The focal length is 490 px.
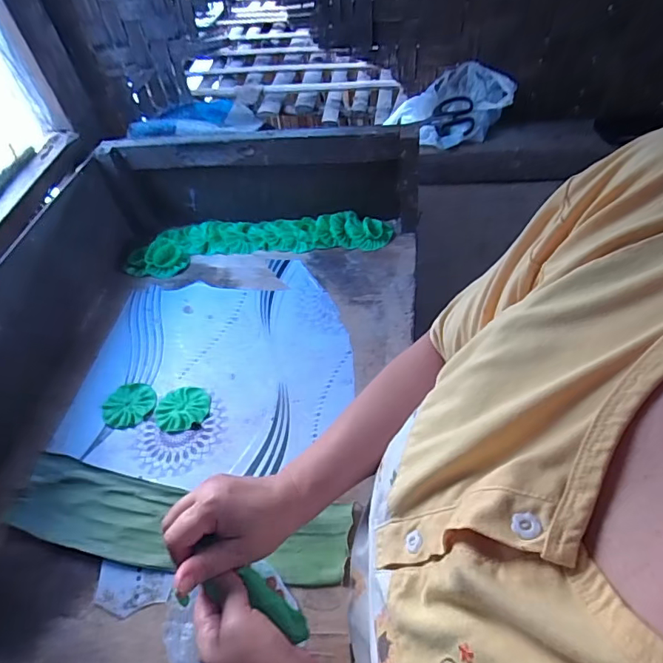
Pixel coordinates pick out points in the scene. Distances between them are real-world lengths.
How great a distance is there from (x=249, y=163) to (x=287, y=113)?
23.9 cm

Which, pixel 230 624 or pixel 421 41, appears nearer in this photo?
pixel 230 624

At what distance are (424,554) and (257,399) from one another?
44.5cm

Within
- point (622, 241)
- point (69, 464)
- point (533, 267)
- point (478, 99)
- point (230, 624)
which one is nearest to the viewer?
point (622, 241)

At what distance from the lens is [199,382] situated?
2.351 ft

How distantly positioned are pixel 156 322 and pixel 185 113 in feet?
1.509

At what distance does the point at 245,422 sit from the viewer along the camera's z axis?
0.668m

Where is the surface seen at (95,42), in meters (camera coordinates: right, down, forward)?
(-0.427, -0.524, 0.894)

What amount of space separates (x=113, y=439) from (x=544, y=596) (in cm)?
60.2

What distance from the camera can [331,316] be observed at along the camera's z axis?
771 millimetres

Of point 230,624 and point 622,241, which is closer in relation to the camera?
point 622,241

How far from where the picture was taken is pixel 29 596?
1.805 feet

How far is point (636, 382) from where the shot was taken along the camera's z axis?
21.0 cm

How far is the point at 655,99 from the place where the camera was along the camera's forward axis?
0.790 metres

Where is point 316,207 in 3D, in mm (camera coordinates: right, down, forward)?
(-28, -225, 898)

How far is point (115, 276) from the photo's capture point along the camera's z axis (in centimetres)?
87.8

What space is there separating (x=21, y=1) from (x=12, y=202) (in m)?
0.332

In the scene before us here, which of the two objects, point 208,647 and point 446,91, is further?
point 446,91

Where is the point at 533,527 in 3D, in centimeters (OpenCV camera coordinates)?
(9.0, 8.8, 22.1)

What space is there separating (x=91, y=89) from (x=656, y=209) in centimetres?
103.4

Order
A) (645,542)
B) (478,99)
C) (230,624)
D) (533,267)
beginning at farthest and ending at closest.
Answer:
(478,99) → (230,624) → (533,267) → (645,542)

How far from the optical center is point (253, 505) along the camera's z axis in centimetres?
37.3

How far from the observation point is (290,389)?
69.1cm
